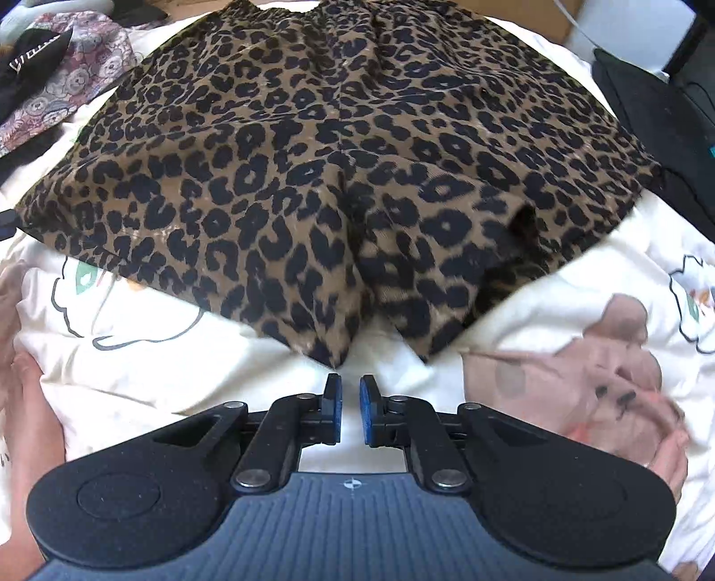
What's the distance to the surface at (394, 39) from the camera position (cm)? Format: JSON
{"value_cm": 25.4}
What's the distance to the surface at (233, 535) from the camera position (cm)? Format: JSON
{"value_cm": 4.2}
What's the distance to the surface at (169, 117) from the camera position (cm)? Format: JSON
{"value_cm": 23.1}
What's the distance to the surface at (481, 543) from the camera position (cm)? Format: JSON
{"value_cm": 4.1}
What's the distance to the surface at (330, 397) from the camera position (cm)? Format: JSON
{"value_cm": 9.7}
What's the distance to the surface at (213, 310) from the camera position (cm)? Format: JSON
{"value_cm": 18.7}
